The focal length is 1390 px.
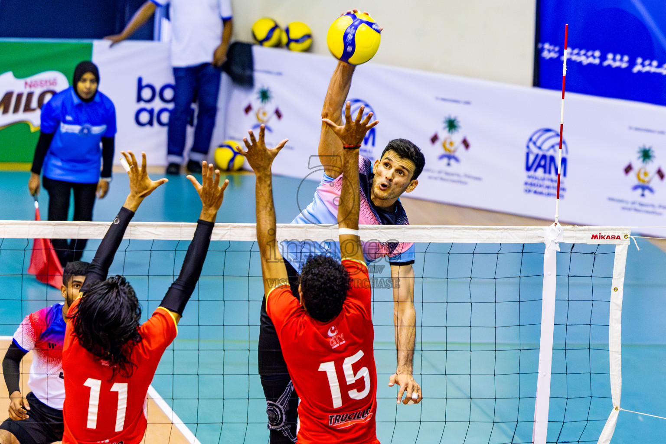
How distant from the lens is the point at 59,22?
94.9 ft

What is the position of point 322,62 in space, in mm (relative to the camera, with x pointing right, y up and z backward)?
(-183, 2750, -23844)

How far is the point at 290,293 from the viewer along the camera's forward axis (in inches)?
275

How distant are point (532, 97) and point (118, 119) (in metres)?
8.05

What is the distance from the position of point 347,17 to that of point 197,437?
10.5 ft

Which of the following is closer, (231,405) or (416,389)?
(416,389)

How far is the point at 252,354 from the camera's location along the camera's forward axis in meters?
12.7

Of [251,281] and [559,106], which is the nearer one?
[251,281]

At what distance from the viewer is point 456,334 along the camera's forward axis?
44.7 feet

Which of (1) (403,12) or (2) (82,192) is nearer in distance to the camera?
(2) (82,192)

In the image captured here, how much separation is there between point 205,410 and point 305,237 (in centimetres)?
282

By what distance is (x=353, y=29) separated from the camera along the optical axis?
870cm

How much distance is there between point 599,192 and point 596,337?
267 inches

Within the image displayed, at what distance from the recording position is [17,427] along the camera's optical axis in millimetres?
7934

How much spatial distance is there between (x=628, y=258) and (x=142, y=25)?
12.4m

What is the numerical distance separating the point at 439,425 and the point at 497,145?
38.1 feet

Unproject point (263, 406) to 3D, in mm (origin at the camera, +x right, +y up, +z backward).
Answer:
(-553, -1467, -11016)

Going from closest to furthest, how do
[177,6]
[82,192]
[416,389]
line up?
[416,389] → [82,192] → [177,6]

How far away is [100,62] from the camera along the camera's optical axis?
24656mm

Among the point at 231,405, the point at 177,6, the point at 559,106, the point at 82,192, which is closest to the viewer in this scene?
the point at 231,405

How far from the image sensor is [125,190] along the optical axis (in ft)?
72.5

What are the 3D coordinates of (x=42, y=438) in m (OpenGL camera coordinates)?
(-1.68, -1.25, -7.98)

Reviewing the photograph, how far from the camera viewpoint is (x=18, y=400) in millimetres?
7980
